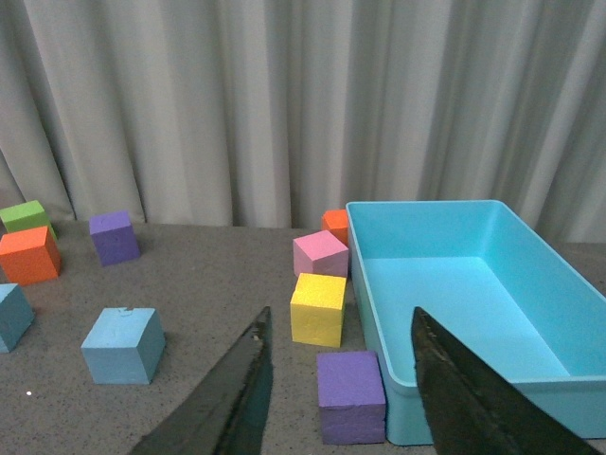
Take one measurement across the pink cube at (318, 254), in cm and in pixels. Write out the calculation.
True size ~ 7.8 cm
Edge pixels: (294, 254), (347, 254)
Size in pixels = 347 - 294 = 53 px
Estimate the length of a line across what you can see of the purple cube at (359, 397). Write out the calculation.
True size ~ 5.7 cm
Edge pixels: (318, 399), (383, 396)
Size in pixels = sqrt((383 - 318)**2 + (399 - 396)**2) = 65 px
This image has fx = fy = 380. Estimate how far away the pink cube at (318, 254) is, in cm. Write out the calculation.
Depth = focal length * true size / size in pixels = 380 * 7.8 / 53 = 55.9 cm
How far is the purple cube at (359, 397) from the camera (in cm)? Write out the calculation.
Depth = focal length * true size / size in pixels = 380 * 5.7 / 65 = 33.3 cm
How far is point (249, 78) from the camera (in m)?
0.58
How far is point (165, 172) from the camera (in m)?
0.68
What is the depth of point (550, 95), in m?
0.59
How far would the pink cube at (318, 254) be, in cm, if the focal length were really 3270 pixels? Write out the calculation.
Depth = focal length * true size / size in pixels = 3270 * 7.8 / 53 = 481.2 cm
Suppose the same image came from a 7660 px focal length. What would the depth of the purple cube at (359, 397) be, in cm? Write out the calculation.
Depth = focal length * true size / size in pixels = 7660 * 5.7 / 65 = 671.7 cm
